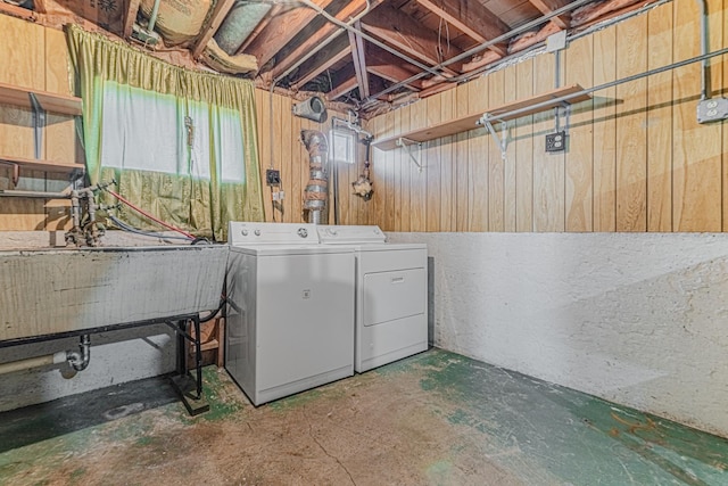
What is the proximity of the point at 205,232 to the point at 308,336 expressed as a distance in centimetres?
111

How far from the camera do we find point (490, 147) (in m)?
2.63

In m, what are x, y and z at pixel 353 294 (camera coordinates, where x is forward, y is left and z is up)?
(2.38, 0.08, -0.36)

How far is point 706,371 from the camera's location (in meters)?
1.69

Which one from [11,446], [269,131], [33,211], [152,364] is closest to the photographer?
[11,446]

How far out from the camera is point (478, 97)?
270 centimetres

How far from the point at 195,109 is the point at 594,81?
8.88 ft

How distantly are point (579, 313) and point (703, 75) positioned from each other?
1407 millimetres

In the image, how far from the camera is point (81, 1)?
6.91ft

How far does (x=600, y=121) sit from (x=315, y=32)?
76.2 inches

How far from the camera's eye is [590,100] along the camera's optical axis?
2107mm

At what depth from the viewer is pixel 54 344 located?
2.02 metres

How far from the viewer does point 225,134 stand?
2635 millimetres

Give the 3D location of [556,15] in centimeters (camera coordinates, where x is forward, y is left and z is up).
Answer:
(207, -118, 139)

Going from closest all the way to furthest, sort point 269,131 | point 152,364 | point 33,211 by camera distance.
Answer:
point 33,211 < point 152,364 < point 269,131

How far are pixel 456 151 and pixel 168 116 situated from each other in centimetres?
223

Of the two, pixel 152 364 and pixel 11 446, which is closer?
pixel 11 446

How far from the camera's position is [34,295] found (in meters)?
1.42

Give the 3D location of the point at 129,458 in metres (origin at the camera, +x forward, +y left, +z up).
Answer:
(1.52, 1.06, -0.97)

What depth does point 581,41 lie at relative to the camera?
2.13m

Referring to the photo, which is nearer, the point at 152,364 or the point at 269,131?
the point at 152,364

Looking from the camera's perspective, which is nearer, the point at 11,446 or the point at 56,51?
the point at 11,446

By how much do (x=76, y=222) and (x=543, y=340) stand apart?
2979mm
